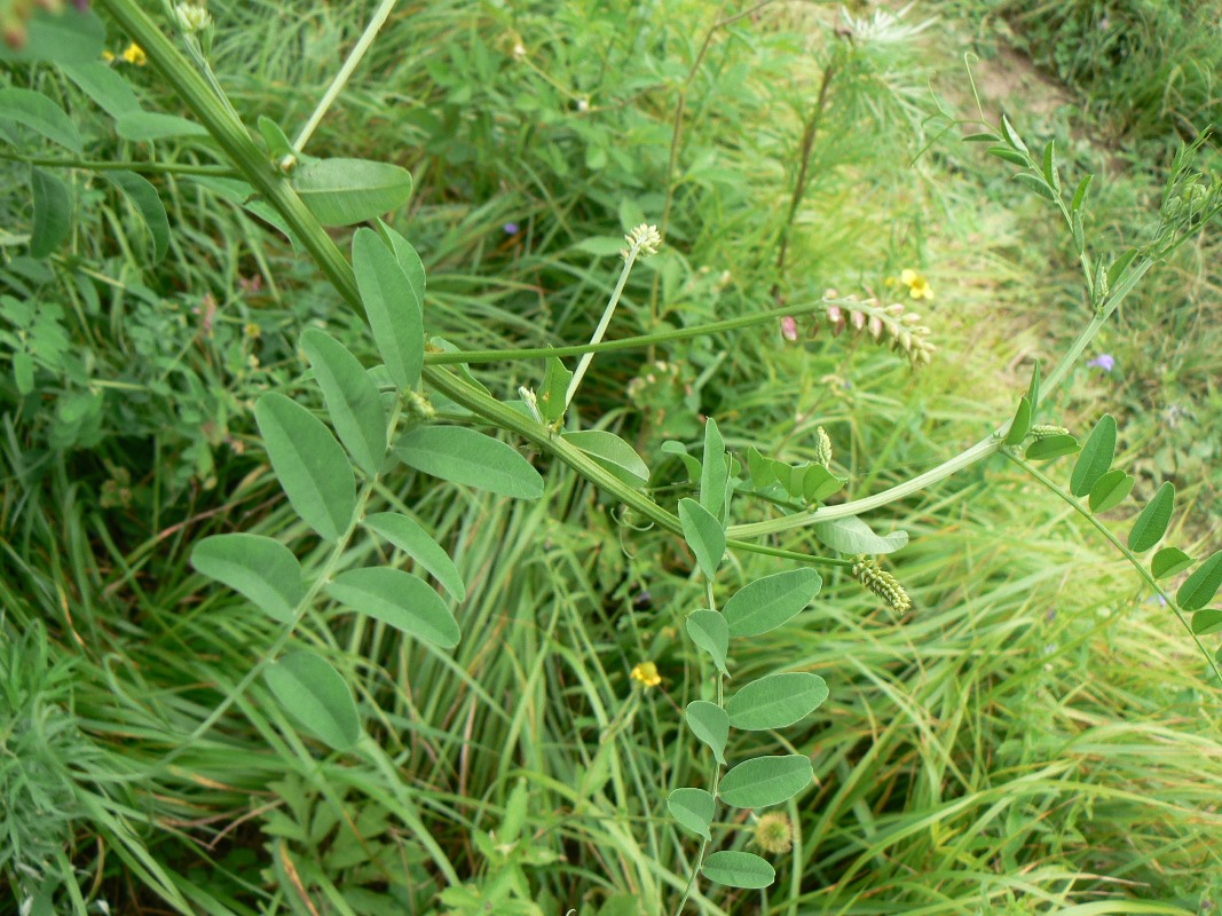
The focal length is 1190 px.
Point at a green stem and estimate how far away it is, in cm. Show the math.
Pixel: (962, 456)
Edges: (739, 536), (1152, 266)
Size in pixels = √((1152 − 739)² + (536 − 266)²) = 493 px
Actual size ≈ 11.6 cm
Distance from the camera = focal length × actual size / size in pixels = 1190 × 11.6 / 493 = 28.0 cm
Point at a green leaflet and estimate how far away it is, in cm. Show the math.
Pixel: (389, 308)
Edges: (363, 229), (416, 386)
Size in pixels = √((416 − 363)² + (386 − 229)²) = 166 px
Actual size ≈ 3.3 cm
Distance from the camera = focal length × actual size / size in pixels = 1190 × 3.3 / 166 = 23.7 cm
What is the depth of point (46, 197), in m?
0.291
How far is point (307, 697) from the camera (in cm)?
23.0
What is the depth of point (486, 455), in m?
0.252
